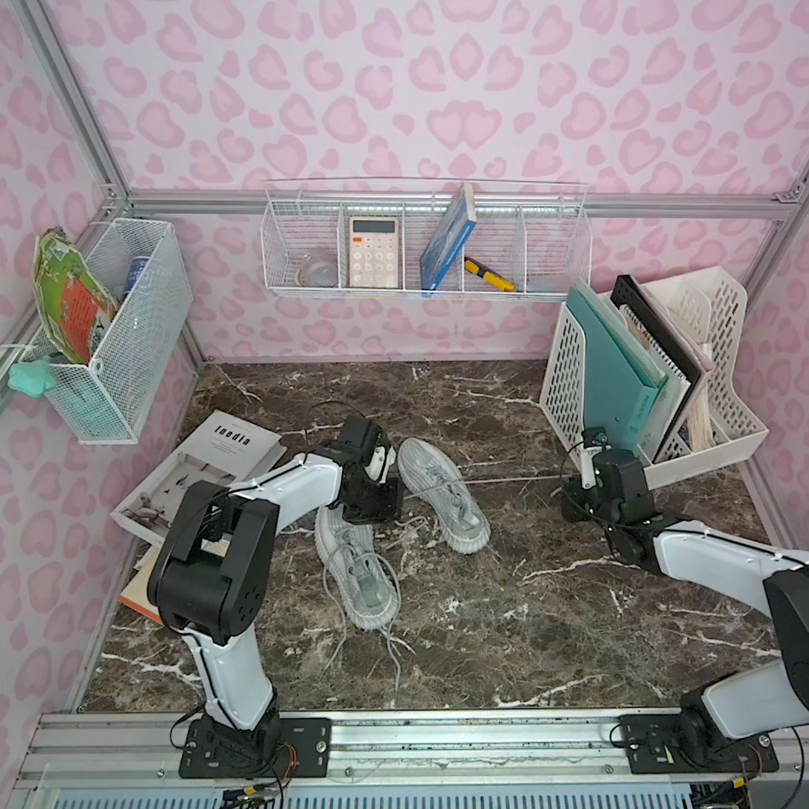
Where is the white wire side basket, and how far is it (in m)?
(111, 399), 0.745 m
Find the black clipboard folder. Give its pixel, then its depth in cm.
(627, 292), 91.0 cm
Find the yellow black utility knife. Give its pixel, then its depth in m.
(495, 278), 0.991 m
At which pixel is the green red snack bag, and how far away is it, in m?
(74, 305), 0.766 m
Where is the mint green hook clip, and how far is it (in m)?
(33, 378), 0.639 m
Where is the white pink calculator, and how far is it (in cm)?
(373, 242), 96.4 cm
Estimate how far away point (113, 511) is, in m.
0.949
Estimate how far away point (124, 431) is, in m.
0.802
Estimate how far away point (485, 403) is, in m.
1.152
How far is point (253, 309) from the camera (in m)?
1.169
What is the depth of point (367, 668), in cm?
82.3
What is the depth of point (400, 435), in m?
1.099
